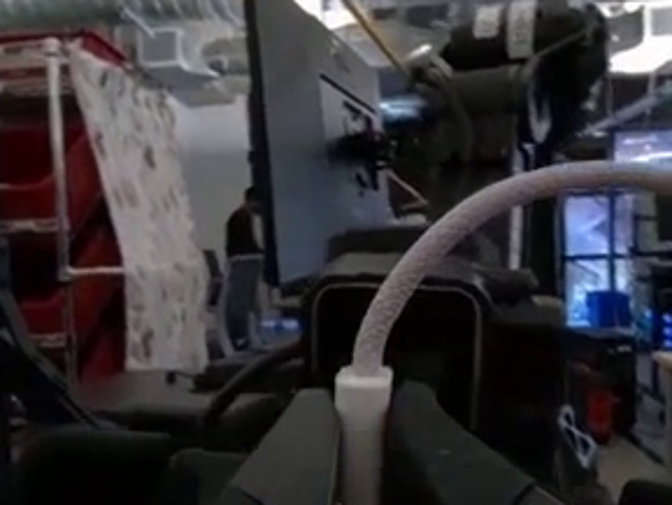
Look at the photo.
### depth from camera for the white USB plug at column 366, row 427
I need it in meters. Leave out the unit.
0.09

### From this vantage point, how far off is point column 505, row 19 in meters? Leave out the unit.
0.42

### Point column 166, row 73 and point column 370, row 475: which of them is farther from the lens?
point column 166, row 73

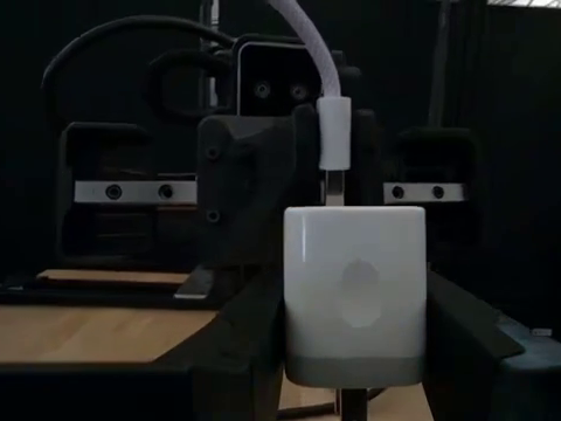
### depth from camera for the white charger cube at column 355, row 291
I need it in meters. Leave out the unit.
0.08

### From this vantage point, how far off is the plug at column 332, row 129 in meters? Leave out the unit.
0.10

### Point column 18, row 63 and point column 469, row 201: which of them is farther from the lens?
point column 18, row 63

